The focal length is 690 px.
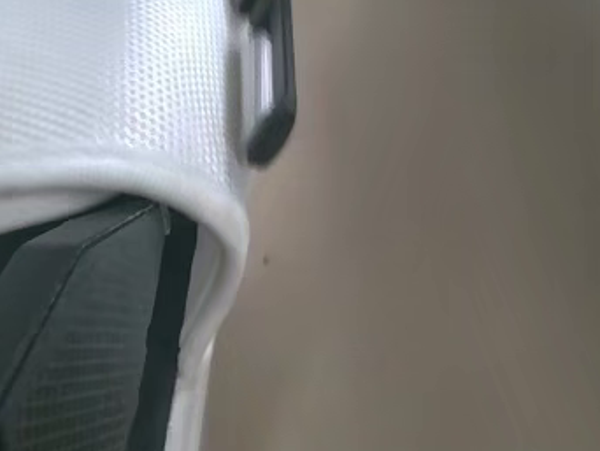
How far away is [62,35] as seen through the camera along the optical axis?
113 mm

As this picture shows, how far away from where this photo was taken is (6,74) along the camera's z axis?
106 millimetres

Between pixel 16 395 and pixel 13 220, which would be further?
pixel 13 220

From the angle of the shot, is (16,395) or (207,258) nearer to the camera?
(16,395)

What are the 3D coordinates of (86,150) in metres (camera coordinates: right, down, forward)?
(-0.028, -0.010, 0.093)

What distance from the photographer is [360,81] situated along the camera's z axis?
0.678 feet

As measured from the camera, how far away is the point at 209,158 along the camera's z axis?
10.1cm

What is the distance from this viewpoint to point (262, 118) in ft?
0.350

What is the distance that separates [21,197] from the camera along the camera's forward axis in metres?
0.094

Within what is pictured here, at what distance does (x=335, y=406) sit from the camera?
15.7 centimetres

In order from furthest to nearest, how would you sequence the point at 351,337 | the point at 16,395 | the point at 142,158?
the point at 351,337 → the point at 142,158 → the point at 16,395

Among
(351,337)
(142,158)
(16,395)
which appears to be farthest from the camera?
(351,337)

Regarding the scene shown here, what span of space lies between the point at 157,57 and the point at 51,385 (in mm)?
61

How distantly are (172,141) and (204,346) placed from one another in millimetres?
38

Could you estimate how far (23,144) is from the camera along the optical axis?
95mm

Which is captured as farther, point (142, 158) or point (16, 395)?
point (142, 158)

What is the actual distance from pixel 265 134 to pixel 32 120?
1.29 inches

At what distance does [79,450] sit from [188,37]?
0.071 m

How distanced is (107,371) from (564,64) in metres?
0.190

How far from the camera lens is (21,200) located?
94mm

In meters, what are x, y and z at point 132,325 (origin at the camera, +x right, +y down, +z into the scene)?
(-0.021, 0.013, 0.091)

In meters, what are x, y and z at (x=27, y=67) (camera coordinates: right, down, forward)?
(-0.041, -0.024, 0.107)
